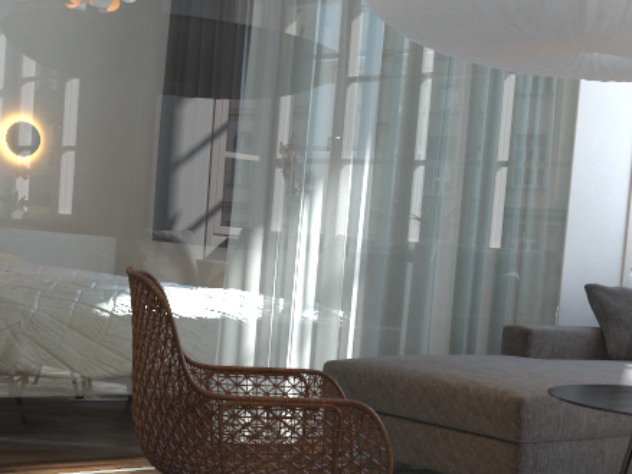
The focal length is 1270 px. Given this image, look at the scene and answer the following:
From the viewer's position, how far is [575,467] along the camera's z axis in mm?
4072

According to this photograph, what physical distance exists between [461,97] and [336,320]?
1.10 meters

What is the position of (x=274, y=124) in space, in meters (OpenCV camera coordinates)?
(-0.15, -0.40, 4.68)

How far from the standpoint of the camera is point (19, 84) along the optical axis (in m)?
4.05

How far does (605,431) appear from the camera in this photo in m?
4.16

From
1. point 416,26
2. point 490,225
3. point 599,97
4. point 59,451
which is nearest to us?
point 416,26

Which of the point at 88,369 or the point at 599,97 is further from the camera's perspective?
the point at 599,97

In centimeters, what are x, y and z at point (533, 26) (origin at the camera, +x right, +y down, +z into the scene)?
(61, -58, 359)

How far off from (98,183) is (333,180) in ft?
3.27

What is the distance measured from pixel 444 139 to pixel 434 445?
153cm

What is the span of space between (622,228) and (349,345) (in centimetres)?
179

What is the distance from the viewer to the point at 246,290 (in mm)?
4630

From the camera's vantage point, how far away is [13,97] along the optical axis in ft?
13.2

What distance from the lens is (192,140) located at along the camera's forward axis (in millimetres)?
4457

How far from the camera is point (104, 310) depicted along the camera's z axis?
4.26 meters

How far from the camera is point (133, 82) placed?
14.1ft

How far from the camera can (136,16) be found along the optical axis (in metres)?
4.30

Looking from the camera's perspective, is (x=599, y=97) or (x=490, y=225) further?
(x=599, y=97)

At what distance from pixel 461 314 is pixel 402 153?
2.48 ft

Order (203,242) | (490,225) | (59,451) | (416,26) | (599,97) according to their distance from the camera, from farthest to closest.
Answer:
(599,97)
(490,225)
(203,242)
(59,451)
(416,26)

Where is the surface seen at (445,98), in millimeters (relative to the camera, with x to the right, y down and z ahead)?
(530, -559, 5229)

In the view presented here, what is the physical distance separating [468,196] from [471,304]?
458 mm
